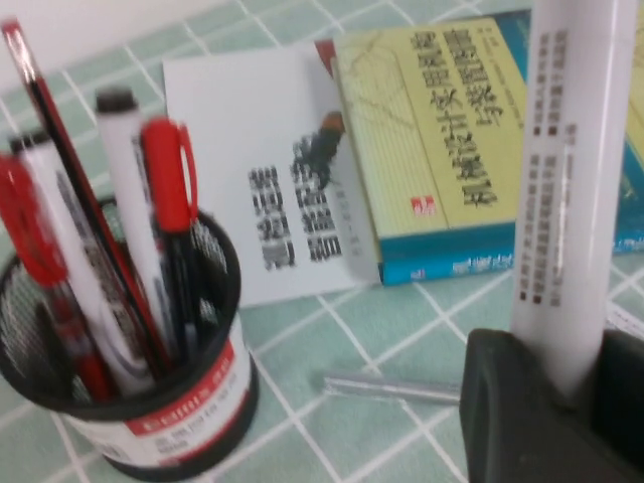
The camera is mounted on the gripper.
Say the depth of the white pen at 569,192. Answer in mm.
98

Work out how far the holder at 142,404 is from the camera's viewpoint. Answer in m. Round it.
0.20

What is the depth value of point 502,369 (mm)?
95

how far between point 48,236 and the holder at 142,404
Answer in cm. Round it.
6

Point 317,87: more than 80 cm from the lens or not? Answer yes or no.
No.

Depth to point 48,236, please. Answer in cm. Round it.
20

